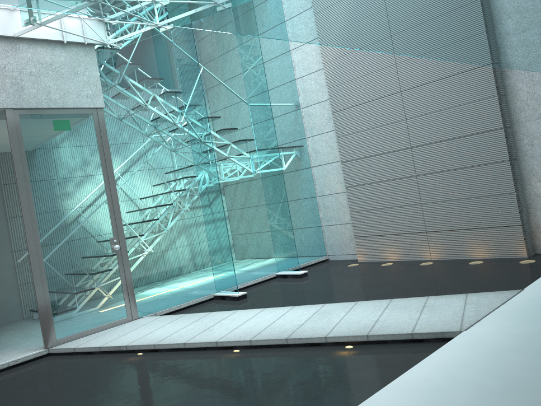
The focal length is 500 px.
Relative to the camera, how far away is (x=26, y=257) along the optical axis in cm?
600

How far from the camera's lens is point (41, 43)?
4.39 m

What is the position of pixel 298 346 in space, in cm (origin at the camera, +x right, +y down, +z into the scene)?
(18, 93, 326)

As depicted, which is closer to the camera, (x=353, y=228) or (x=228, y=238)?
(x=228, y=238)

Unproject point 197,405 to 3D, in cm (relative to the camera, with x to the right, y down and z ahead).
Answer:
(-38, 104, 259)

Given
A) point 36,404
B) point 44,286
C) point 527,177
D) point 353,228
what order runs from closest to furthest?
point 36,404, point 44,286, point 527,177, point 353,228

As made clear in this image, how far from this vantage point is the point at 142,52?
5.11 meters

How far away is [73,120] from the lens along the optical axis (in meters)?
4.54

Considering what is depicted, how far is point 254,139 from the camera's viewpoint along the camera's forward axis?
6.03 m

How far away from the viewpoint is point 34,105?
169 inches

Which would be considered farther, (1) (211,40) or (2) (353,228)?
(2) (353,228)

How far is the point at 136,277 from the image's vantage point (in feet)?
15.8

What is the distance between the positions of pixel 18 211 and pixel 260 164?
2973 mm

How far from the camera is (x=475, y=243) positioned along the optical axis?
5.03m

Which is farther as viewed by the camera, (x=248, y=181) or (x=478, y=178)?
(x=248, y=181)

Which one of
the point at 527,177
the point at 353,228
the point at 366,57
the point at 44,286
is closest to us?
the point at 44,286

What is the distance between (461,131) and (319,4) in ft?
10.5

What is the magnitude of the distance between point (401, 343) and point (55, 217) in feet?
10.1

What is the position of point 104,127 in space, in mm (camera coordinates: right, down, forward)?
(-1589, -720, 4736)

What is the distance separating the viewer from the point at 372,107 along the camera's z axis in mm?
5660

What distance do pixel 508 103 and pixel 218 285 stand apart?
11.4ft

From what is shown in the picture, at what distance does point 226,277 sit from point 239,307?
565 millimetres

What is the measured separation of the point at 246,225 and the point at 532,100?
3.23 metres
